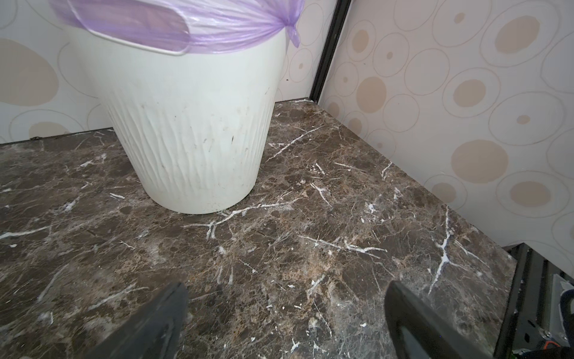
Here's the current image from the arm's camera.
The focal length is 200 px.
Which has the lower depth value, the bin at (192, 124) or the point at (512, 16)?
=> the bin at (192, 124)
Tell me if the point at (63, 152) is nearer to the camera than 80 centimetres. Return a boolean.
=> true
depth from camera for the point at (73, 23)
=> about 16.3 centimetres
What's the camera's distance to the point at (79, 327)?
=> about 22.5 centimetres
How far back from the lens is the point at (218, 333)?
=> about 24.7 centimetres
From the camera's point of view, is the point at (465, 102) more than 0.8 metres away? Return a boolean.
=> false
